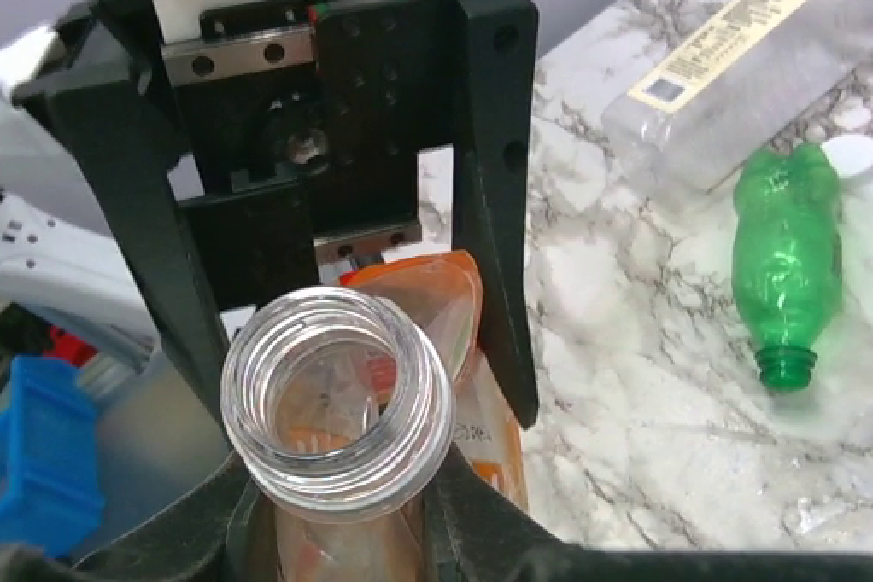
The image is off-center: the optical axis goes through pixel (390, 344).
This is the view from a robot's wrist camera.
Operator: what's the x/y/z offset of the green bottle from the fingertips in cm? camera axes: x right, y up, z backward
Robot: (25.0, 11.2, -26.1)
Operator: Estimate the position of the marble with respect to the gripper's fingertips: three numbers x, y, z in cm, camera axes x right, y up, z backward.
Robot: (18.3, -4.7, -28.8)
